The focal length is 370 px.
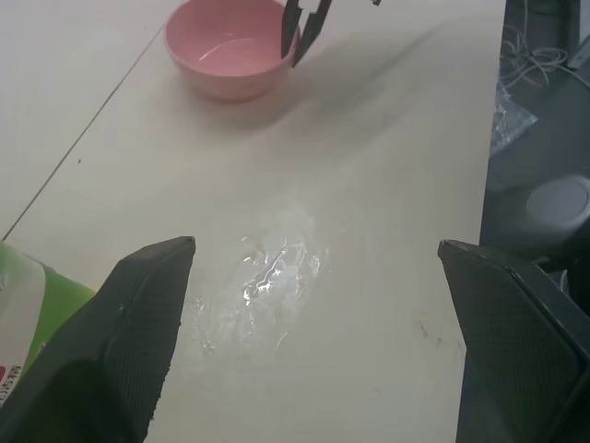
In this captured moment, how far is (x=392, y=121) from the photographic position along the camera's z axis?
0.367 metres

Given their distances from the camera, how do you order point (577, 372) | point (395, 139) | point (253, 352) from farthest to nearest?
point (395, 139)
point (253, 352)
point (577, 372)

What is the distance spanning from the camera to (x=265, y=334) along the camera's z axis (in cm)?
27.8

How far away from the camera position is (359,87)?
386 millimetres

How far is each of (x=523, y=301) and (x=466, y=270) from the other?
20mm

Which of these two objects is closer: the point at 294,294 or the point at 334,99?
the point at 294,294

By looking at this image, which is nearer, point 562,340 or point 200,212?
point 562,340

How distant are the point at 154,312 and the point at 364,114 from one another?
0.339 meters

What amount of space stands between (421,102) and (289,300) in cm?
24.7

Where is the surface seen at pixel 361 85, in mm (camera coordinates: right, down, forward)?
(72, -146, 387)

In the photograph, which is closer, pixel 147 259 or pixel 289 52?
pixel 147 259

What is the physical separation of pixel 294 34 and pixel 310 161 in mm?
119

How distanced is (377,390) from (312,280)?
0.094m

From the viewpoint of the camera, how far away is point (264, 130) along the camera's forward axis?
36.5cm

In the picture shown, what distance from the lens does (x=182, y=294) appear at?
0.095 meters

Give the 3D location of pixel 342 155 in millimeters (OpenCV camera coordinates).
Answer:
(46, -64, 350)

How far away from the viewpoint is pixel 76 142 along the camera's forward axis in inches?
14.45

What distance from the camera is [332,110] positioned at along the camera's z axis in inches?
14.72

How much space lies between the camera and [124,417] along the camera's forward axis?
0.062 meters

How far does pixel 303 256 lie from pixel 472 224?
0.151 m

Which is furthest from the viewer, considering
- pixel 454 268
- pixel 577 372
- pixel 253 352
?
pixel 253 352

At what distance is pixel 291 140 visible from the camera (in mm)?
359

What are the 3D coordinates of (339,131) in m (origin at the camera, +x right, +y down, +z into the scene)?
(0.045, -0.090, 0.362)
